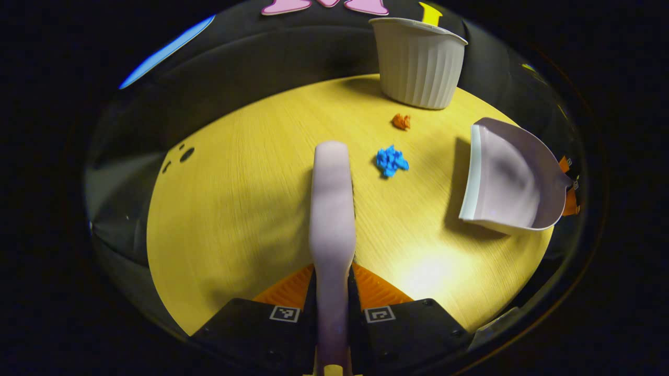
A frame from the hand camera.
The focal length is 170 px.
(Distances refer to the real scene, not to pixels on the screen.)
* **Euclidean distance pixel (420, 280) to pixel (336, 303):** 3.9 inches
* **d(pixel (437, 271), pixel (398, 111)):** 11.9 inches
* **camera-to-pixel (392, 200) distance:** 7.2 inches
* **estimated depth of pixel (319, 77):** 13.6 inches
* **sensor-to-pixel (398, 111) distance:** 10.6 inches
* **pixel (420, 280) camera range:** 5.2 inches
